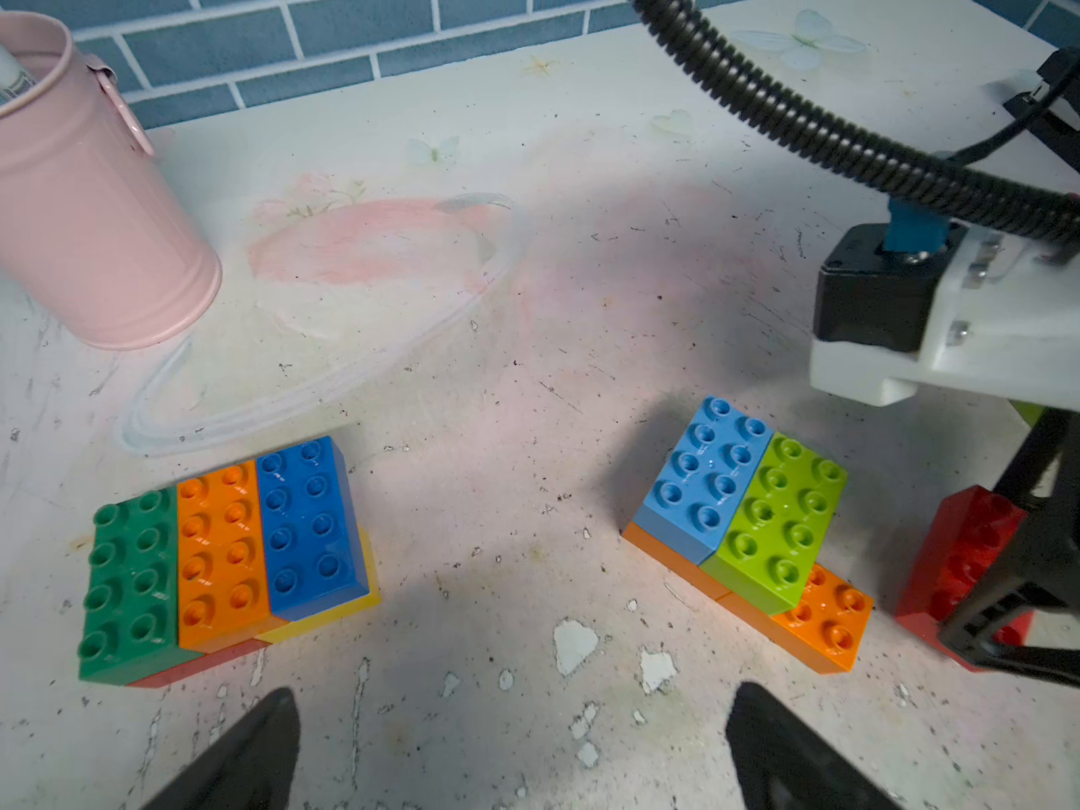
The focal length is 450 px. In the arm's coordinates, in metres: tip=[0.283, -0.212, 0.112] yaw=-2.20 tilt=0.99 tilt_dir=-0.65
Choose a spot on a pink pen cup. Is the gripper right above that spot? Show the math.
Pink pen cup: at (57, 209)
Where the gripper would land: (507, 700)
Error right in the image ≈ -0.208 m
Error up in the image ≈ 0.184 m
Image right, in the arm's axes = (cos(yaw), sin(yaw)) = (cos(-2.20), sin(-2.20)) = (-0.589, -0.808)
Image up, in the arm's axes = (-sin(yaw), cos(yaw)) = (0.808, -0.589)
Move = error right × image right + error up × image up = -0.208 × (-0.589, -0.808) + 0.184 × (0.808, -0.589) = (0.271, 0.060) m
New position = tip + move = (0.283, -0.212) + (0.271, 0.060) = (0.554, -0.152) m
Length of the move = √(0.271² + 0.060²) = 0.278 m
Lined up (within 0.02 m)? 0.278 ≥ 0.02, so no
